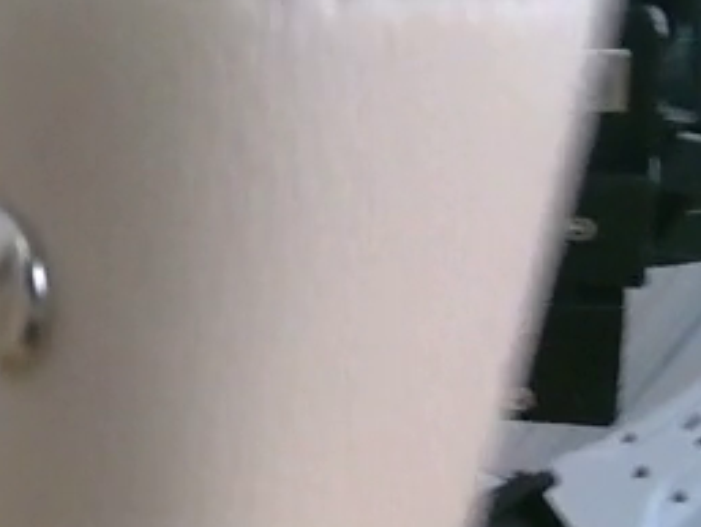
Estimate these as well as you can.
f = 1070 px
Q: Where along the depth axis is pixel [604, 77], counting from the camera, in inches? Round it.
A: 7 inches
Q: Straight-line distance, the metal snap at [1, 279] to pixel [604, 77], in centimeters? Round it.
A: 14 centimeters
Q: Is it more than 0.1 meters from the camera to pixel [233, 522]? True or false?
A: False
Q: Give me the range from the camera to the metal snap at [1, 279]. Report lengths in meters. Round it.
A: 0.05 meters
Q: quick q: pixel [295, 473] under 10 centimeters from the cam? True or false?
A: True
